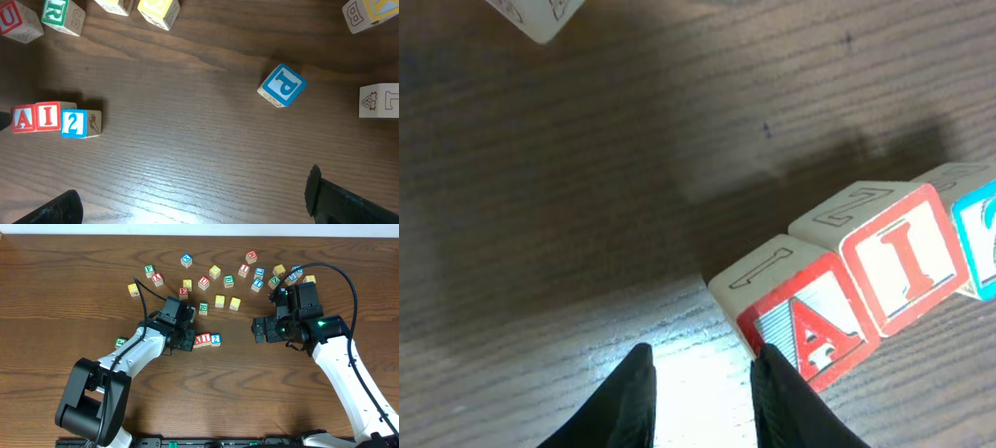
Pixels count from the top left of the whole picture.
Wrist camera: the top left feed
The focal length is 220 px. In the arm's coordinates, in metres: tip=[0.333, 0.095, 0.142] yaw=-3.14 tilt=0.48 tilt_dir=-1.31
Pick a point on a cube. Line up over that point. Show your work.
Cube: at (22, 118)
Where the gripper would land: (208, 159)
Error right in the picture ≈ -0.201 m
Error up in the picture ≈ 0.042 m
Picture right, in the arm's axes = (cos(yaw), sin(yaw)) = (cos(-3.14), sin(-3.14)) = (-1.000, -0.002)
Picture up, in the arm's axes = (-sin(yaw), cos(yaw)) = (0.002, -1.000)
Move = error right · picture right + error up · picture up = -0.201 · (-1.000, -0.002) + 0.042 · (0.002, -1.000) = (0.201, -0.042) m
New position = tip + move = (0.333, 0.095) + (0.201, -0.042) = (0.534, 0.053) m
Length of the move = √(0.201² + (-0.042)²) = 0.205 m
Lined up to begin with (within 0.02 m)? 0.205 ≥ 0.02, so no
